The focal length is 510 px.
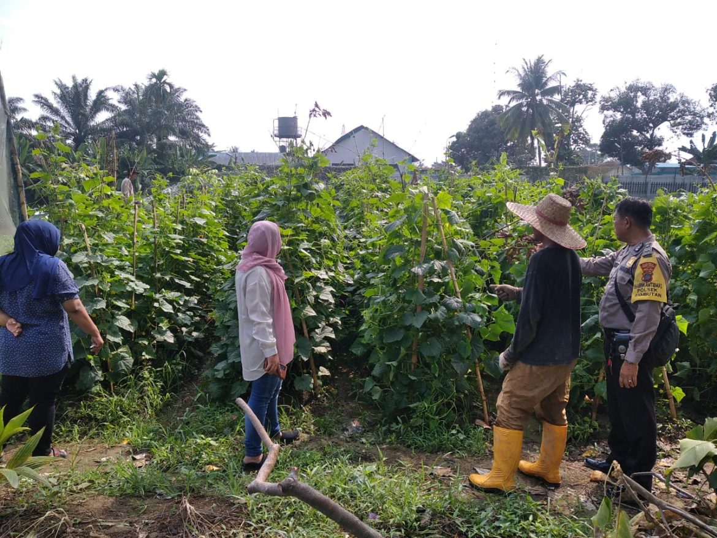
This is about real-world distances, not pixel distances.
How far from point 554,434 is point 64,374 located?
10.8ft

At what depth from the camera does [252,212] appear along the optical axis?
220 inches

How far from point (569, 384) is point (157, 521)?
8.51 ft

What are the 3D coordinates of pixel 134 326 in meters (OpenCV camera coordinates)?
(-1.97, 0.51, 4.50)

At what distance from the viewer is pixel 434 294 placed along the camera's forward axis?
3984mm

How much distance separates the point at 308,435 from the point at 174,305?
2.01 m

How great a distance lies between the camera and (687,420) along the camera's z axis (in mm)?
4188

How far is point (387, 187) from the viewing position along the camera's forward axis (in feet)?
22.6

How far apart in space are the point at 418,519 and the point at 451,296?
1.76m

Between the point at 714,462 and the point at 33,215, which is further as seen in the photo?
the point at 33,215

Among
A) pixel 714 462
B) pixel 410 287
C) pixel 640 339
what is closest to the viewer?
pixel 714 462

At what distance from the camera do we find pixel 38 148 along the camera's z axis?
4.33 m

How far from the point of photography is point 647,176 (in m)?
19.2

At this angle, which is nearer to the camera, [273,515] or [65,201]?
[273,515]

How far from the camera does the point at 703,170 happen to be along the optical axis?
4586 millimetres

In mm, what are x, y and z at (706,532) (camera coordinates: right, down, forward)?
(1367, 1035, 2006)

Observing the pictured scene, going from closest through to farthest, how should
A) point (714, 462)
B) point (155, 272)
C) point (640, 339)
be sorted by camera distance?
point (714, 462) < point (640, 339) < point (155, 272)

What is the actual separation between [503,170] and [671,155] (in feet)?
5.85

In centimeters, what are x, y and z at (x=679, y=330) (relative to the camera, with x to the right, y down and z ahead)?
(263, 50, 418)

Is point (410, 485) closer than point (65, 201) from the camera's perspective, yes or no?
Yes

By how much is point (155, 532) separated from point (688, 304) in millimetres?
4537

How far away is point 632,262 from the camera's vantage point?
3.01m

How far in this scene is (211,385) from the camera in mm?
4410
